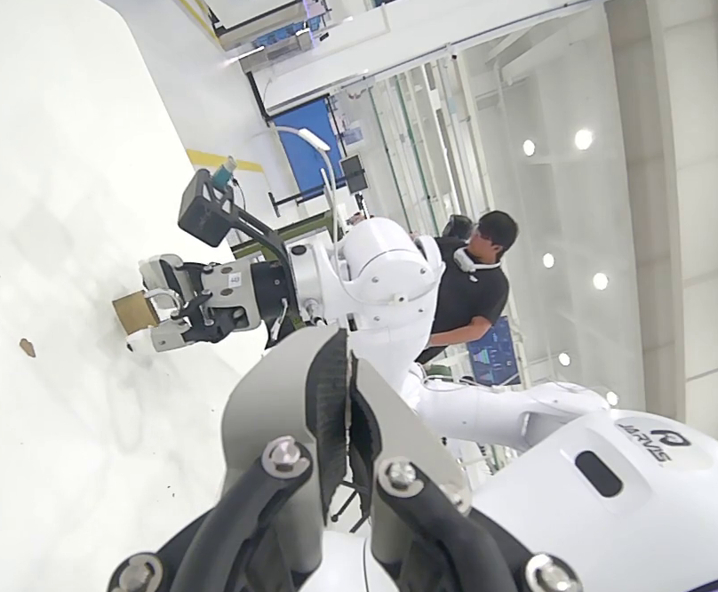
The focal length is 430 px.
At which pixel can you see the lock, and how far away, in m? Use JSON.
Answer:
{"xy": [129, 311], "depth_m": 0.408}

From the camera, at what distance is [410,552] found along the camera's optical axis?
7.6 centimetres

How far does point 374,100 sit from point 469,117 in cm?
122.9

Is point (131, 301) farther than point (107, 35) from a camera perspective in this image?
No

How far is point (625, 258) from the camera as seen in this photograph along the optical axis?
13.657 feet

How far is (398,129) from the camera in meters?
5.867

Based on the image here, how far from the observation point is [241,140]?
450.2 centimetres

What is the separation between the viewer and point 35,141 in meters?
0.388

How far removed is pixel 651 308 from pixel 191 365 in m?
4.562

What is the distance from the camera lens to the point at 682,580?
11.83 inches

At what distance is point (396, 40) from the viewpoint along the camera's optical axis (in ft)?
13.736

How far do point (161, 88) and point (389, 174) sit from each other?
140.76 inches

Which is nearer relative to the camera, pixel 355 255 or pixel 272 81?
pixel 355 255

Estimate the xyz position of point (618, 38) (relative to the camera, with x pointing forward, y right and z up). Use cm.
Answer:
(356.4, 205.5, 203.2)

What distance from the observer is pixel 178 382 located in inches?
18.47

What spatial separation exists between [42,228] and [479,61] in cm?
588.2

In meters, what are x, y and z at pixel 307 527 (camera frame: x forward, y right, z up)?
(0.083, -0.011, -0.049)

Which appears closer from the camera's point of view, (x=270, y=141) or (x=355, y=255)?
(x=355, y=255)
